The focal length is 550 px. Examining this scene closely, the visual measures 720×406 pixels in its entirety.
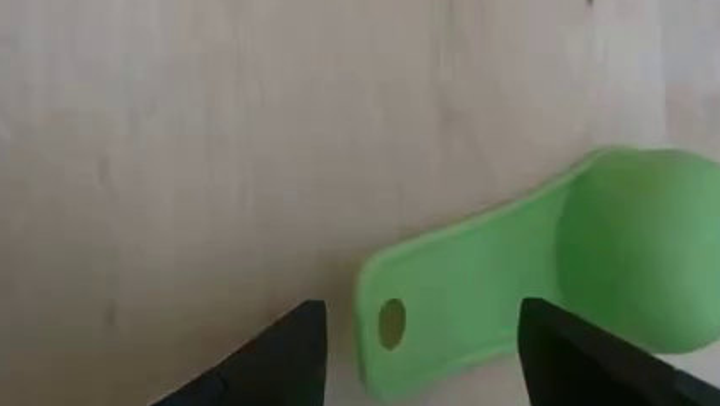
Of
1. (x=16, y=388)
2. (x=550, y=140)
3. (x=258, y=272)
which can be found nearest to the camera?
(x=16, y=388)

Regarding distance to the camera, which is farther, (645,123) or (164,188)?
(645,123)

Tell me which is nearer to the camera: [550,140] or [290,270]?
[290,270]

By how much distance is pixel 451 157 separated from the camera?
13.2 cm

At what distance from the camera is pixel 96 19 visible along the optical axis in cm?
9.1

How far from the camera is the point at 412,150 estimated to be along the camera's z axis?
125 mm

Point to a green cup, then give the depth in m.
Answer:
[656,249], 0.127 m

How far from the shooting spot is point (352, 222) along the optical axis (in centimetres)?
11.7

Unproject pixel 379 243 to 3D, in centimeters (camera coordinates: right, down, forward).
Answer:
(0.4, 0.9, 12.1)

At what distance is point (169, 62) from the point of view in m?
0.10

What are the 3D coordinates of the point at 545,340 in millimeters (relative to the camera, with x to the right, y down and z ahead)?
(31, 23, 90)

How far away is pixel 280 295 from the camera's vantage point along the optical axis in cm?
10.9

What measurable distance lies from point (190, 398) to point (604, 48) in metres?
0.15

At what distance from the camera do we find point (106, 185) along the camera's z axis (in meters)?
0.09

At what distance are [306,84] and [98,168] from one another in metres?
0.04

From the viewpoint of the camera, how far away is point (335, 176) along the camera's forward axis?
4.53 inches

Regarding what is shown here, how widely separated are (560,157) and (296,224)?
8.2 centimetres
